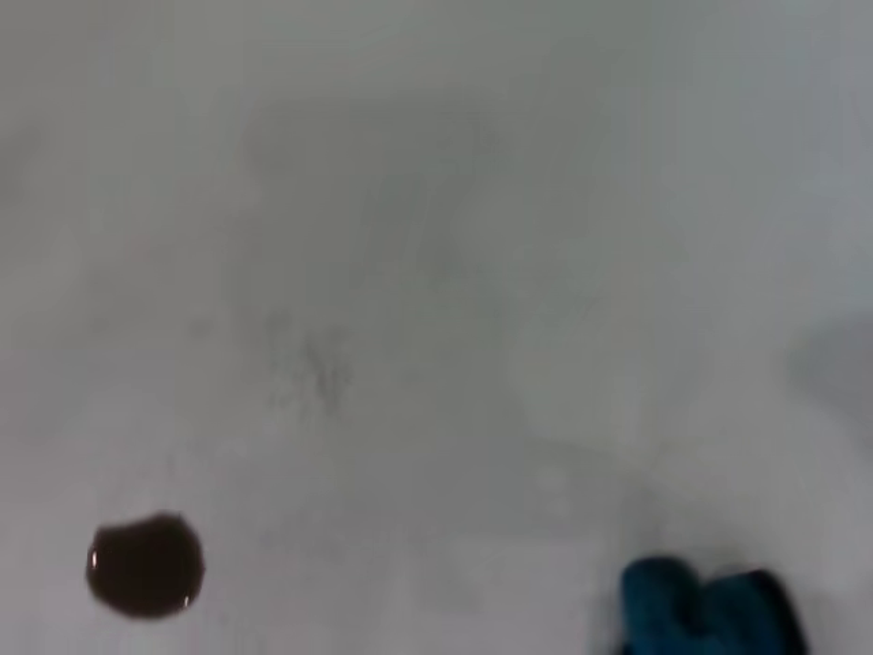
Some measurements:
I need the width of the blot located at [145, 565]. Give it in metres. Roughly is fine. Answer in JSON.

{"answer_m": 0.05}

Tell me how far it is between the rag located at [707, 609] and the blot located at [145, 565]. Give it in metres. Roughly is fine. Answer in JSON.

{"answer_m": 0.20}

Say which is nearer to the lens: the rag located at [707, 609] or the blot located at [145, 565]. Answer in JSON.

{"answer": "rag"}

